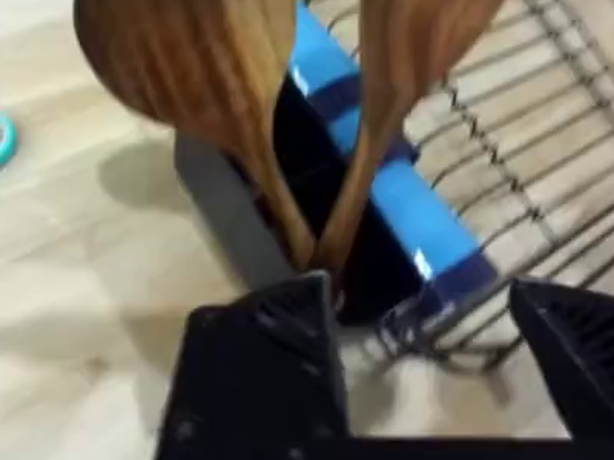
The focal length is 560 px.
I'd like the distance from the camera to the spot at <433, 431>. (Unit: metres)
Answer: ~0.375 metres
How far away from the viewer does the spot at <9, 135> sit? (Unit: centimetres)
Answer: ~33.5 centimetres
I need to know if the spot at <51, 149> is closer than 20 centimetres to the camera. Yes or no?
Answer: no
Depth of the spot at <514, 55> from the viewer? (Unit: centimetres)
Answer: ~52.5 centimetres
